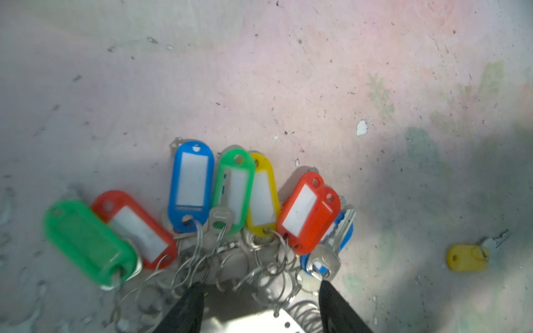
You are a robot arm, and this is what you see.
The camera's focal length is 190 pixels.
Prompt: After rotating the image a quarter turn to the left, would the yellow tag @ (465, 258) sit above or below the green oblong plastic tag @ (102, 254)?
Response: Above

Prompt: Raising the minimum range of a depth filter until one of the yellow tag @ (465, 258) or the green oblong plastic tag @ (102, 254) is dropped, which goes first?
Response: The green oblong plastic tag

Prompt: Which side of the green oblong plastic tag @ (102, 254), right or left from the camera's view, is farther from the yellow tag @ (465, 258) for a hand to reach in?
Response: Left

Prompt: If a sonar at the camera pinged, whose echo would come back last, the green oblong plastic tag @ (102, 254) or the yellow tag @ (465, 258)?
Response: The yellow tag

